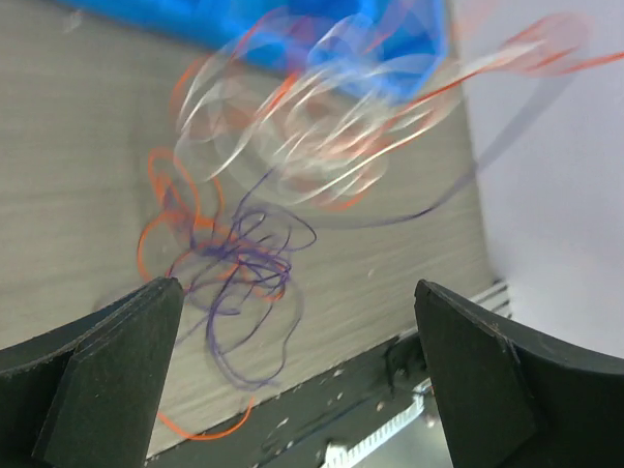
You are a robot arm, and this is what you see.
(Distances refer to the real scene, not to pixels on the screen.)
The distance separating the point at (57,427) and the point at (181,344) is roughly 12 inches.
The point at (620,337) sits 27 inches from the camera.
The camera depth at the point at (181,344) is 15 inches.
The estimated depth of the point at (188,415) from the camera is 14 inches.
The distance from the camera to the point at (482,29) exceeds that to the point at (57,427) by 28 inches.
The camera sees the point at (11,140) at a depth of 12 inches.
The distance from the camera to the point at (242,399) comes out to 16 inches.
The direct distance between the point at (188,415) and the point at (11,140) works out to 11 inches.
